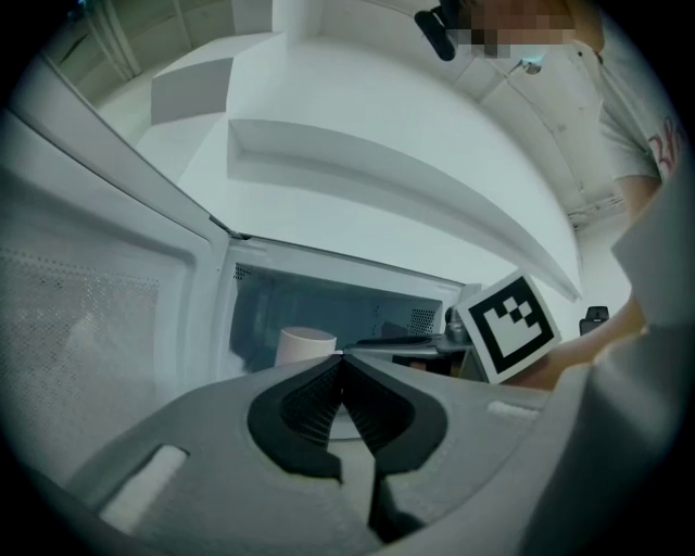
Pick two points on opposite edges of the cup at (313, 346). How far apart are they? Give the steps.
True size ≈ 7.8 cm
Edge pixels: (278, 346), (335, 346)
Size in the image = 335 - 278 = 57 px
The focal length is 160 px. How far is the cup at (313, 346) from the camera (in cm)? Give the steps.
Depth = focal length × true size / size in the image = 160 × 7.8 / 57 = 21.9 cm
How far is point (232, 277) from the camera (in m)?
0.167
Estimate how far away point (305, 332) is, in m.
0.230
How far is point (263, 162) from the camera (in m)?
0.534
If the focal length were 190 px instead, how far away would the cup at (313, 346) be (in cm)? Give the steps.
Depth = focal length × true size / size in the image = 190 × 7.8 / 57 = 26.0 cm
